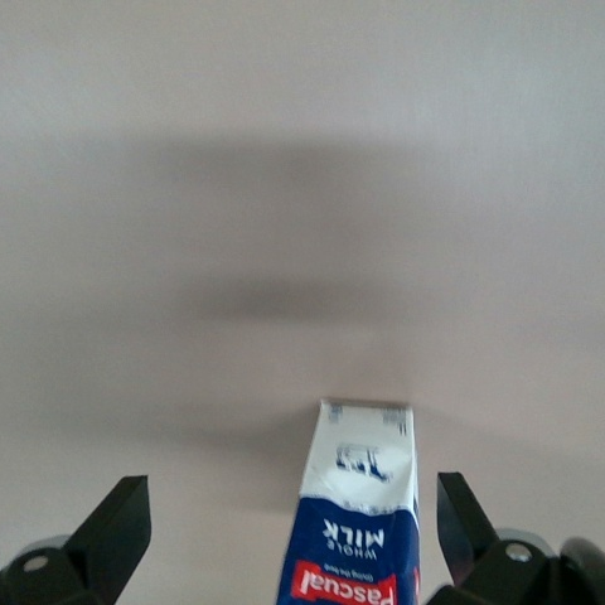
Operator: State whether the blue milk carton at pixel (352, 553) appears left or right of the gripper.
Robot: Right.
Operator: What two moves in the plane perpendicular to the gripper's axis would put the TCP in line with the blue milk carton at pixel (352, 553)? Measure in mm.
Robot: Right by 26 mm, down by 87 mm.
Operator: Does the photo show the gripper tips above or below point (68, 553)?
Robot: Above.
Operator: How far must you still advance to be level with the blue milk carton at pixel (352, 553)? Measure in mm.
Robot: 90 mm.
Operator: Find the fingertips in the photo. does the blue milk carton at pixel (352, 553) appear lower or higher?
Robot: Lower.
